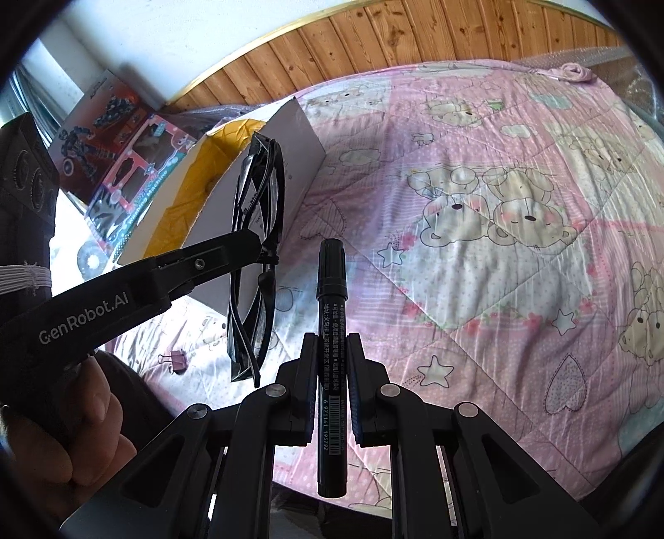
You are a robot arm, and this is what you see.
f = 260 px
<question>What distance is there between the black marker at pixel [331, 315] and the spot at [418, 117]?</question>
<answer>about 0.41 metres</answer>
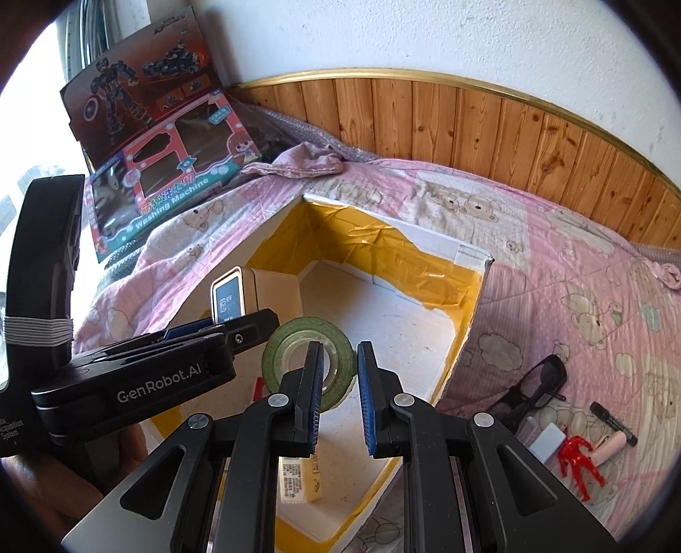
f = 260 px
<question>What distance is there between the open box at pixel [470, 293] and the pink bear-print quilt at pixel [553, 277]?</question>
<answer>about 0.23 metres</answer>
